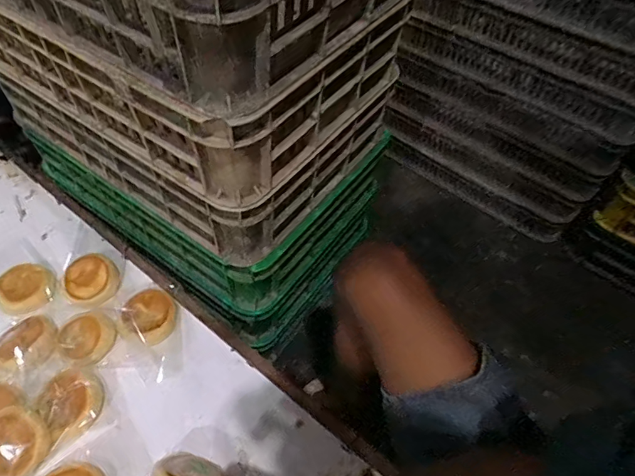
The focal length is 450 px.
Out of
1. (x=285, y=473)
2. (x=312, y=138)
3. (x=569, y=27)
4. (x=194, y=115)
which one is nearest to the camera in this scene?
(x=194, y=115)

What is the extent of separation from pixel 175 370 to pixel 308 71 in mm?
502

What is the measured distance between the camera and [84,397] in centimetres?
66.1

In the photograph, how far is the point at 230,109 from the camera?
44.4 centimetres

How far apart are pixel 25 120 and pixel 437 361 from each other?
784mm

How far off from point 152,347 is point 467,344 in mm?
483

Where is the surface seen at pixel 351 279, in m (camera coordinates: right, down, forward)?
(0.042, 0.051, 0.561)

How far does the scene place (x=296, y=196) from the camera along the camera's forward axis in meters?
0.645

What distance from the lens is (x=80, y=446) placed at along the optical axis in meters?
0.635

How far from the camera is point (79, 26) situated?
0.501m

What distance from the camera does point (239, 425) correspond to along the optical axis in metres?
0.683

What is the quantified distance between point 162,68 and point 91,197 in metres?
0.473

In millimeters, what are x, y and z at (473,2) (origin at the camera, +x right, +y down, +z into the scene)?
(322, -489, 955)

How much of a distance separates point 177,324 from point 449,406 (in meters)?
0.457

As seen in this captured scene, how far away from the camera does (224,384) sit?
2.336 ft

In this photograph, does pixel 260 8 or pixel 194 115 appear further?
pixel 194 115

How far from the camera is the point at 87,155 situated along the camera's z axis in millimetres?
718

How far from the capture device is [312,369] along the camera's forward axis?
0.929 m

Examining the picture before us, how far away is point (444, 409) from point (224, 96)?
0.408 metres

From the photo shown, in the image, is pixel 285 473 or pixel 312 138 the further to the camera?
pixel 285 473

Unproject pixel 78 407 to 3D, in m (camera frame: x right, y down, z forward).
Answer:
(-0.356, 0.253, 0.654)

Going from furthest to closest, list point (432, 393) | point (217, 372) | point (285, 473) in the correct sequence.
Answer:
point (217, 372), point (285, 473), point (432, 393)

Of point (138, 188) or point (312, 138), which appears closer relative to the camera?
point (312, 138)
